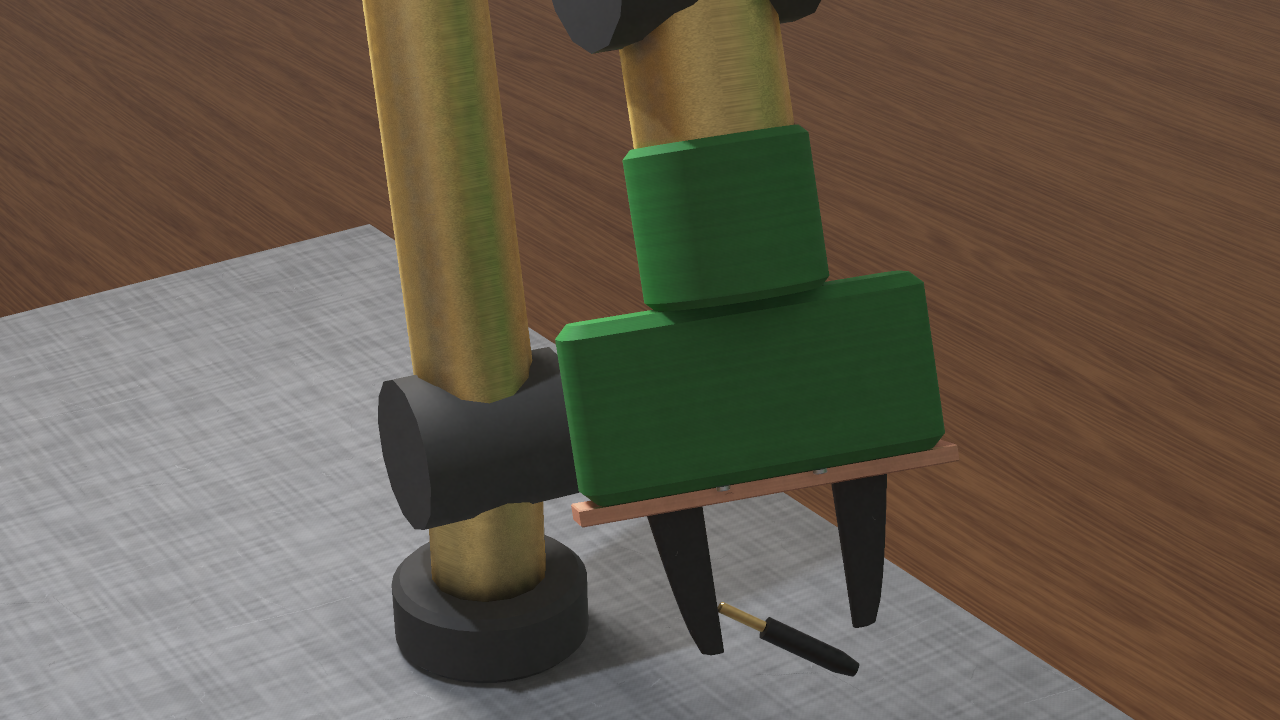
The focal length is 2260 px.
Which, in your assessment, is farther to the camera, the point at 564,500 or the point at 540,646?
the point at 564,500

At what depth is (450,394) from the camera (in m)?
1.019

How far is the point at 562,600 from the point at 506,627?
32 mm

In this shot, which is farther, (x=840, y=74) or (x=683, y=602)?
(x=840, y=74)

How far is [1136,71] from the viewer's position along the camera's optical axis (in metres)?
3.984

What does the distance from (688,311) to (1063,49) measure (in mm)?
3471

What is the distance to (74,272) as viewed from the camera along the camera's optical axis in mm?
3251

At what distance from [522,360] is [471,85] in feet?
0.421

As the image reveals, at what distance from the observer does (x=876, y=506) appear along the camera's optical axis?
30.71 inches

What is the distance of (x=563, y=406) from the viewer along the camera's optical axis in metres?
1.031

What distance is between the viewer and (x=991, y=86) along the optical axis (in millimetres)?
3924

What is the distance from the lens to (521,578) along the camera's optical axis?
41.73 inches

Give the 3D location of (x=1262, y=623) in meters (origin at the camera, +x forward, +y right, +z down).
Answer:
(2.363, 0.651, 0.276)

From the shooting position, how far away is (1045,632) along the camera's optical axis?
7.725 ft

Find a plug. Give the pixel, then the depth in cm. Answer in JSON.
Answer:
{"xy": [795, 641], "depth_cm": 77.8}

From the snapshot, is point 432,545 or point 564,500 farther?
point 564,500

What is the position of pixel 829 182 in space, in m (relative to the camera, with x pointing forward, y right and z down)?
(3.524, 0.295, -0.277)

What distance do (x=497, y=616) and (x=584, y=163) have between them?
2606 millimetres
